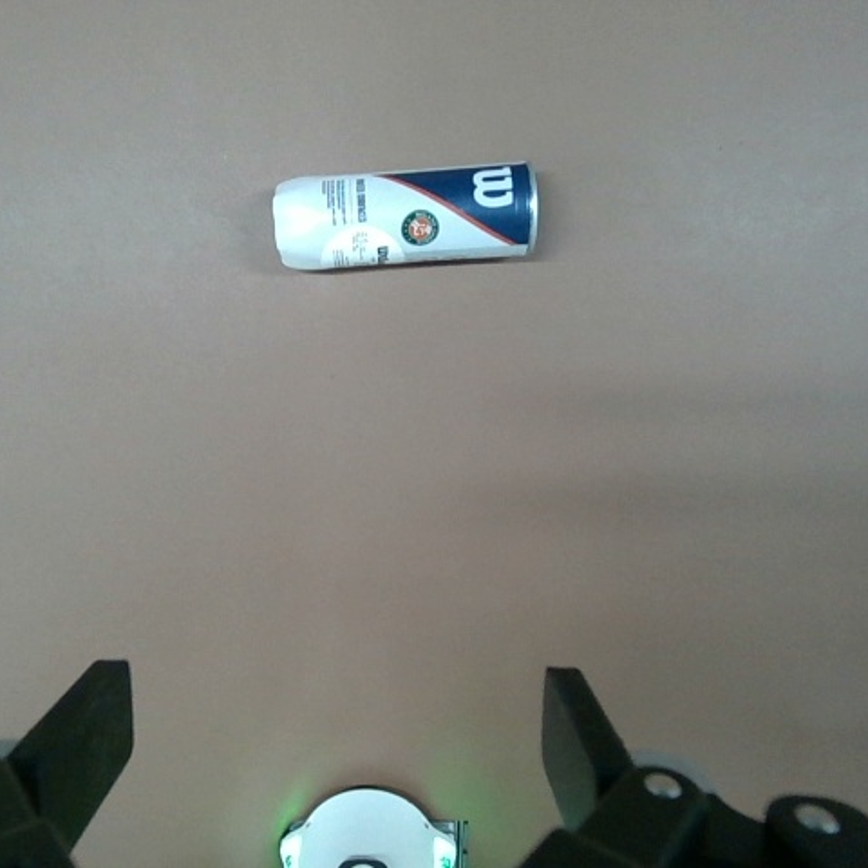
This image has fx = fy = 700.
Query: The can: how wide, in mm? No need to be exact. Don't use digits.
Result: seventy-one millimetres
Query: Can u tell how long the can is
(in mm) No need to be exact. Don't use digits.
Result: two hundred nine millimetres
